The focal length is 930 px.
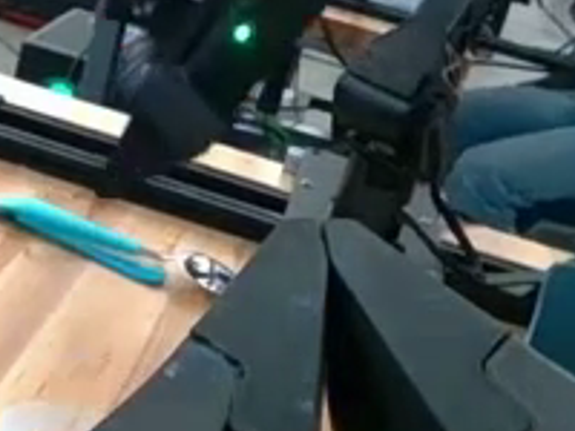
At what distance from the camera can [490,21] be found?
2.398 feet

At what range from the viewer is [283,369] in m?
0.07

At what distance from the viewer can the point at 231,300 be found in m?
0.08

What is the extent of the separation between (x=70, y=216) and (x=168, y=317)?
110 millimetres

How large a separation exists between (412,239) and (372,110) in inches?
4.97

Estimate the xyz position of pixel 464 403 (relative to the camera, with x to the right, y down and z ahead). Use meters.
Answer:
(0.012, 0.013, 0.067)

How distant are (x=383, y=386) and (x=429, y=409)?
0.01 m

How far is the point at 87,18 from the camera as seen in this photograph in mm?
2456

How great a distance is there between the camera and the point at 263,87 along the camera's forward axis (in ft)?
1.81

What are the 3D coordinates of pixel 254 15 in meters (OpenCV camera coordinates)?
(-0.019, -0.115, 0.528)

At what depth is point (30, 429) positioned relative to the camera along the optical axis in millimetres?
464

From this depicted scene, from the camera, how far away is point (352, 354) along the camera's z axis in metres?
0.09

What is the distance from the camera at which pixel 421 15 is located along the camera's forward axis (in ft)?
2.21

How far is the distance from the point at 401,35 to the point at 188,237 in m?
0.22

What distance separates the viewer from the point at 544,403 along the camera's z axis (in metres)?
0.07

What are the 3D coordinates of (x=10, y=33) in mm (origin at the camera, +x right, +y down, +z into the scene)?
(-1172, -768, 3813)
